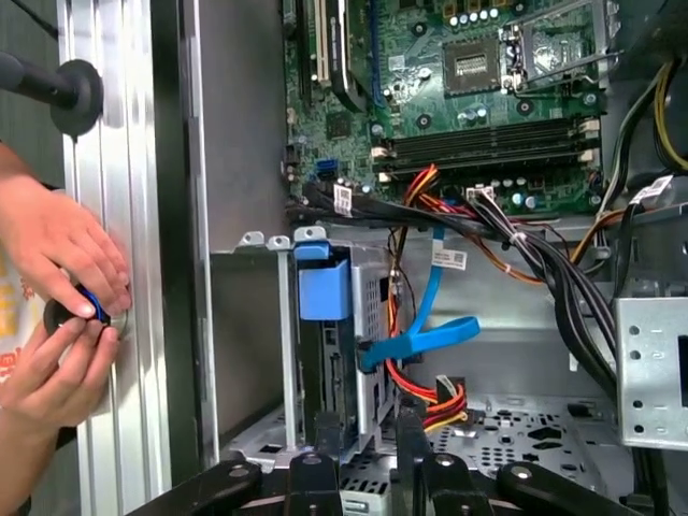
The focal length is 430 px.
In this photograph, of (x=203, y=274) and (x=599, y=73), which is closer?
(x=203, y=274)

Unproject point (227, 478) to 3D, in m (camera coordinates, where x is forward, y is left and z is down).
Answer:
(0.102, 0.028, 0.052)

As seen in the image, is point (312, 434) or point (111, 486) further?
point (111, 486)

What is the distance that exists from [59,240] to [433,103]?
1.235ft

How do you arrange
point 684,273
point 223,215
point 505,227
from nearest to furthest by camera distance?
point 684,273
point 505,227
point 223,215

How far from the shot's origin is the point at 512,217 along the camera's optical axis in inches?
12.59

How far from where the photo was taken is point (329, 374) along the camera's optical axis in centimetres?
22.3

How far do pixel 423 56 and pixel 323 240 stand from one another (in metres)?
0.21

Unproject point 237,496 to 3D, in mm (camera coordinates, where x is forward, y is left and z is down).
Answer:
(98, 24, 54)

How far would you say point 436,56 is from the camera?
33.4cm

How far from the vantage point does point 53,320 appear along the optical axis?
0.41m

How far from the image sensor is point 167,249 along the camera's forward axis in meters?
0.23

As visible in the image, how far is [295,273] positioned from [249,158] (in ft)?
0.43

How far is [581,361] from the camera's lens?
0.688 ft

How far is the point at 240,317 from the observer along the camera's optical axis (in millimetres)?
296

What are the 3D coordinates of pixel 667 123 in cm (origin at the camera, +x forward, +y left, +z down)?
(29.3, -22.6, -9.7)

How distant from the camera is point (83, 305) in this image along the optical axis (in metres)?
0.40

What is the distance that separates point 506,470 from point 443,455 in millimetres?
16

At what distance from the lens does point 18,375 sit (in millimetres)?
394

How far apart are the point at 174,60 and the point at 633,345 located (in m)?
0.26

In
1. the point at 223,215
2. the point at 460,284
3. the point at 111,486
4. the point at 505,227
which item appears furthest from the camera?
the point at 111,486

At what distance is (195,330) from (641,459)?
220mm
